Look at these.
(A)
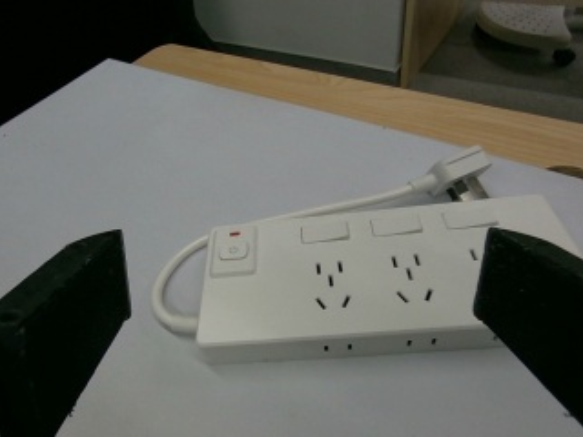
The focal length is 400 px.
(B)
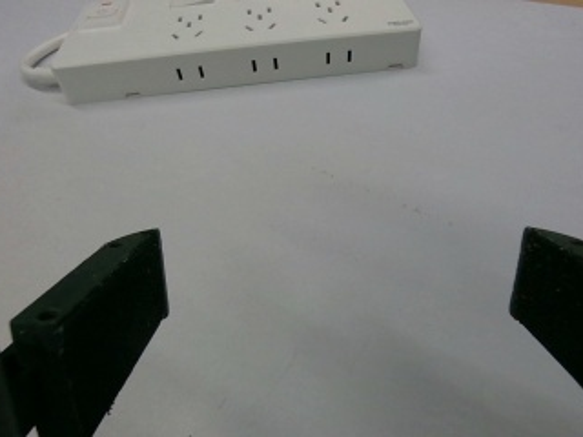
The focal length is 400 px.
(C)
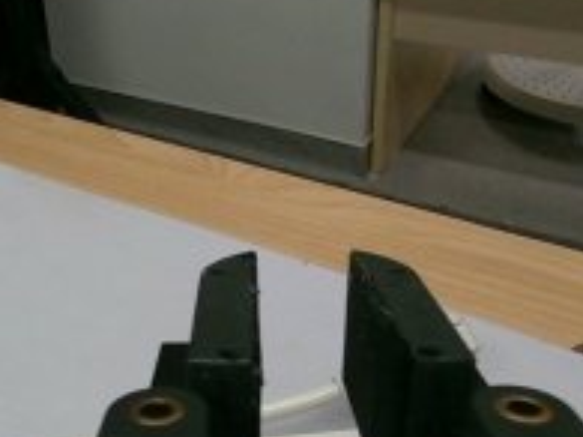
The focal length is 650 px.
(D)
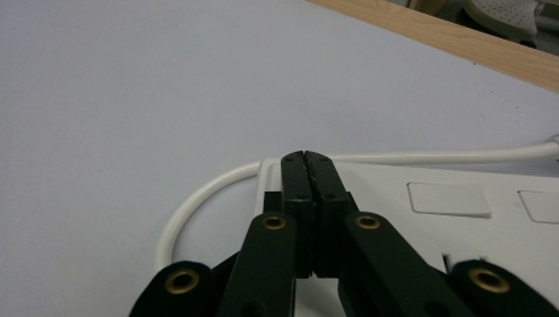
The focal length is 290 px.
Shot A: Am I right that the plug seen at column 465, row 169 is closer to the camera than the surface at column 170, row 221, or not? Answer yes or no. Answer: Yes.
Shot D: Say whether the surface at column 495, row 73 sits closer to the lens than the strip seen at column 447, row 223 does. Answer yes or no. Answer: No.
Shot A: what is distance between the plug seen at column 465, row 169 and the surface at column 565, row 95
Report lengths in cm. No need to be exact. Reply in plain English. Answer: It's about 143 centimeters.
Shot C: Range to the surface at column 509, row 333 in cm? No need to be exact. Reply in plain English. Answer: The surface at column 509, row 333 sits about 28 centimeters away.
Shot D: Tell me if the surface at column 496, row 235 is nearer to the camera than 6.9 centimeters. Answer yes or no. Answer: No.
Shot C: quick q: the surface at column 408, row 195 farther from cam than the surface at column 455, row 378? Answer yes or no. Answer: Yes.
